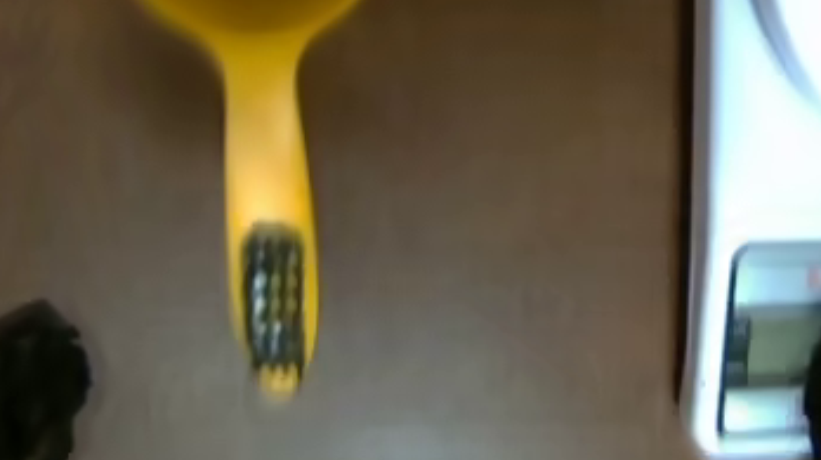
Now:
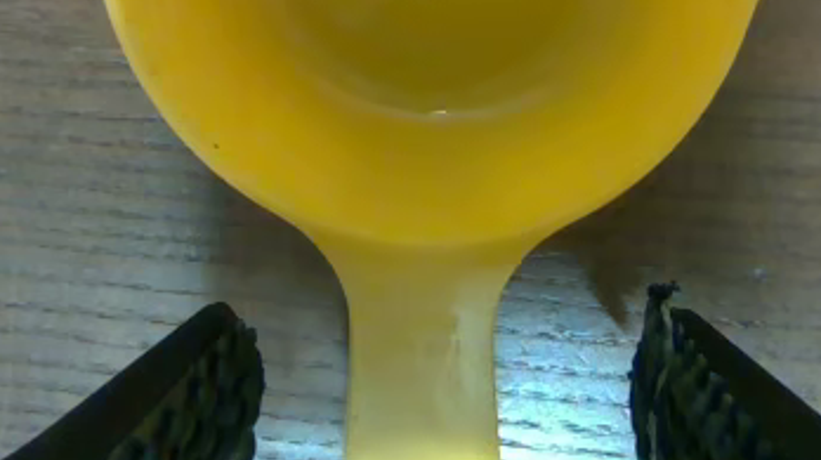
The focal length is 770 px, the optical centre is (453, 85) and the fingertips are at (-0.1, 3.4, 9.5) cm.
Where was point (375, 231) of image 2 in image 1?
[234, 29]
